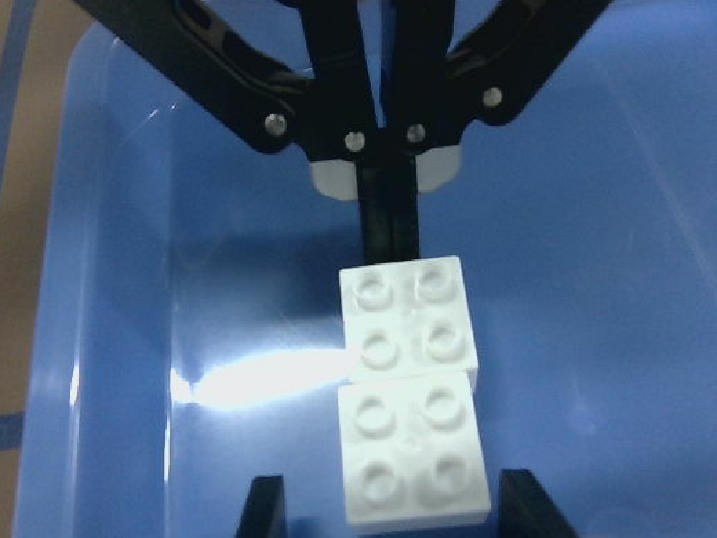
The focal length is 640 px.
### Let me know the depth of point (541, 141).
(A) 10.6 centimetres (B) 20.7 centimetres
B

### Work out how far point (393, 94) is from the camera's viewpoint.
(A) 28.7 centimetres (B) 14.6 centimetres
B

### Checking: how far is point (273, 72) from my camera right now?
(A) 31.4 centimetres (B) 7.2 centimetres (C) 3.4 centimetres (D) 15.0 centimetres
D

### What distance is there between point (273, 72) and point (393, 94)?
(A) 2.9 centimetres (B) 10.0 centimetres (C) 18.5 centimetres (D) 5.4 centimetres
A

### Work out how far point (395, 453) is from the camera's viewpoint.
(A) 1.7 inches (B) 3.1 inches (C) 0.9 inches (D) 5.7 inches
D

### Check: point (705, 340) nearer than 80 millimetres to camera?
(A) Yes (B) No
B

